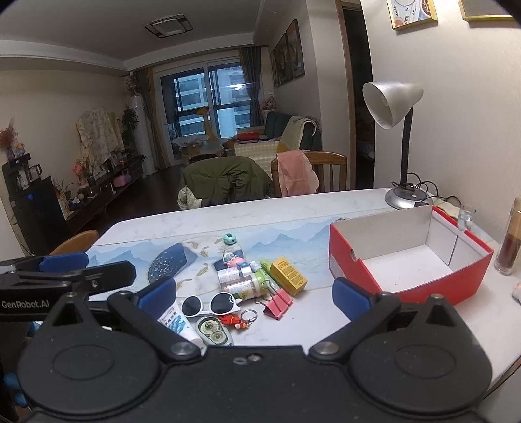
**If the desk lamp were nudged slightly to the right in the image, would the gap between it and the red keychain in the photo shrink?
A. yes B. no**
B. no

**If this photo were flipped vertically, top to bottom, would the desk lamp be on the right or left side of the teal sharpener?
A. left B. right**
B. right

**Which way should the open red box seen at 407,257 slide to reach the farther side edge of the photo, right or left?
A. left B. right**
A. left

